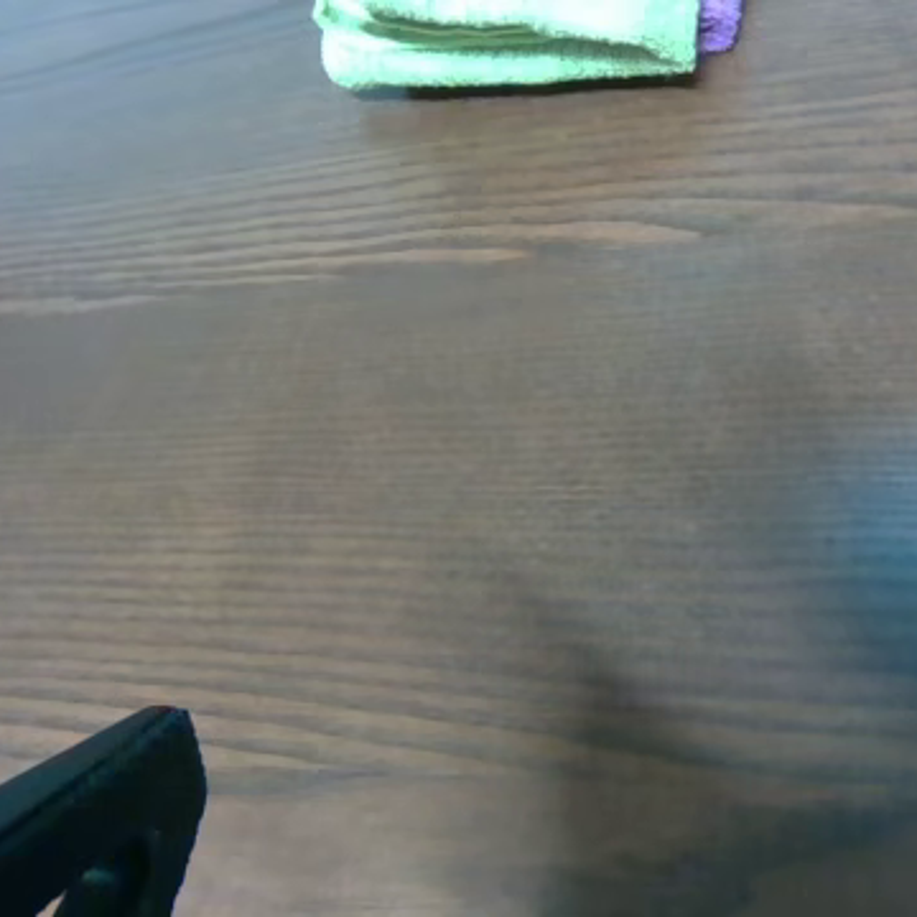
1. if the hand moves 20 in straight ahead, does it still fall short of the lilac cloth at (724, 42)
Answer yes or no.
no
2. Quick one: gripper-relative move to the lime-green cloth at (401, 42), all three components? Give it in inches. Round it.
left: 3, then up: 3, then forward: 12
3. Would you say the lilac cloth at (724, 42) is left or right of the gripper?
right
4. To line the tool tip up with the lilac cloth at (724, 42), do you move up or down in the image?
up
